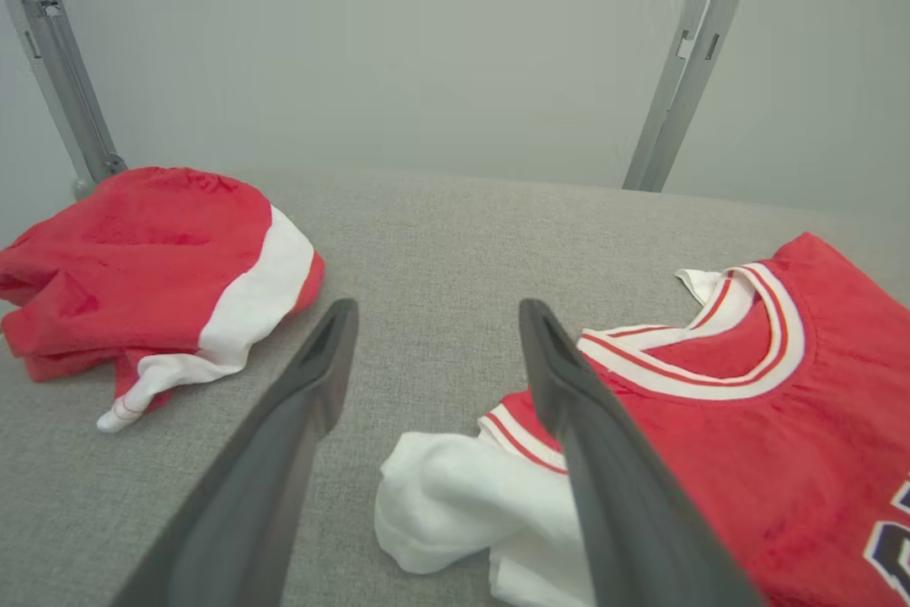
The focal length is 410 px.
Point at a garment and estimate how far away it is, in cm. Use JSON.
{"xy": [160, 275], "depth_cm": 22.8}
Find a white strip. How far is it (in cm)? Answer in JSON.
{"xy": [257, 300], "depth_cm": 22.2}
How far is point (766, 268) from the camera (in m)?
0.27
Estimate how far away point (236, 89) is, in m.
0.69
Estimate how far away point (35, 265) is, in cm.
21.3
